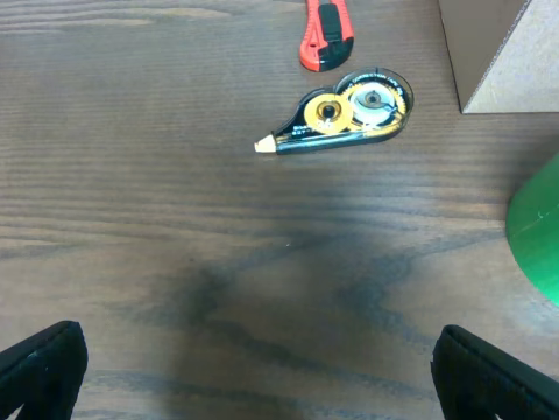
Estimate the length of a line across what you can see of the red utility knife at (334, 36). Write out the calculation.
Actual size ≈ 3.4 cm
Opposite edges: (305, 36), (353, 36)
Apparent size = 353 - 305 = 48 px
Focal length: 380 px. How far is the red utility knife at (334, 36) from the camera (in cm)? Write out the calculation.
Depth = focal length · actual size / apparent size = 380 · 3.4 / 48 = 26.9 cm
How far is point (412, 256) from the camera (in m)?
0.211
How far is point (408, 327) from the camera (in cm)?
19.4
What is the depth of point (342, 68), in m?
0.281
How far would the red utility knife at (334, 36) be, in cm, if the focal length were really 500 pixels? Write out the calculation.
Depth = focal length · actual size / apparent size = 500 · 3.4 / 48 = 35.4 cm
